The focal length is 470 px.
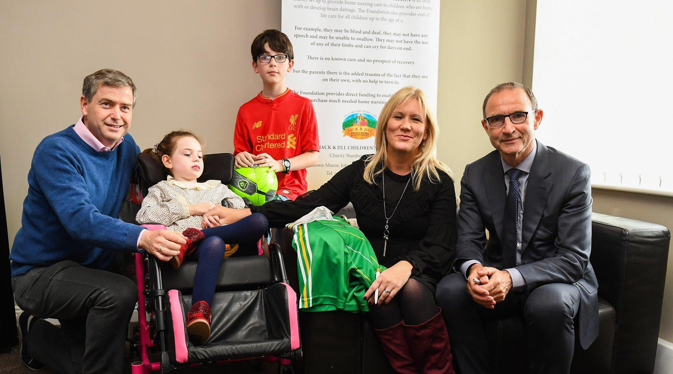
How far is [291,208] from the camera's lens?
2.29 meters

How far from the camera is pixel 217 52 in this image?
3.32m

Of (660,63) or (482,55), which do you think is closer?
(660,63)

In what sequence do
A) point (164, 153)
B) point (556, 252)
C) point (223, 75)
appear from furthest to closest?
point (223, 75)
point (164, 153)
point (556, 252)

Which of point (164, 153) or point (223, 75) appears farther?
point (223, 75)

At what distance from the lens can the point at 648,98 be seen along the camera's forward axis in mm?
2740

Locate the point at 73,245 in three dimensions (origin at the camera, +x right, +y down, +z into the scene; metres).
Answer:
(-1.17, 0.26, 2.09)

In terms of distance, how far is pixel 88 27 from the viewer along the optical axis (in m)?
3.09

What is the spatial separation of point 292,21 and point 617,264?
94.5 inches

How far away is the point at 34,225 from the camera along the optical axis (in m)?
2.06

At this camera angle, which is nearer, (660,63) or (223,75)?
(660,63)

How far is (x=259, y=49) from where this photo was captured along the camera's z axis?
2.75 meters

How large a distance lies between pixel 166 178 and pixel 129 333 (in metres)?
1.21

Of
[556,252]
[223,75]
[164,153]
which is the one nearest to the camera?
[556,252]

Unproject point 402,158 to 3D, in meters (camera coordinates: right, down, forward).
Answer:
(0.33, -0.14, 2.30)

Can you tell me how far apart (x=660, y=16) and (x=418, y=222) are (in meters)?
1.93

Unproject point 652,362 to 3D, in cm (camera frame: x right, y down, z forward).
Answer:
(148, 82, 219)

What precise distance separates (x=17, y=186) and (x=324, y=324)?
2.40m

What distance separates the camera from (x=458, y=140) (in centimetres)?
386

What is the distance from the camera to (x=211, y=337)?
1834 millimetres

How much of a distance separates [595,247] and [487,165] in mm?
656

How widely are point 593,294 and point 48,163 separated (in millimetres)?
2352

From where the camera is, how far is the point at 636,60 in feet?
9.32
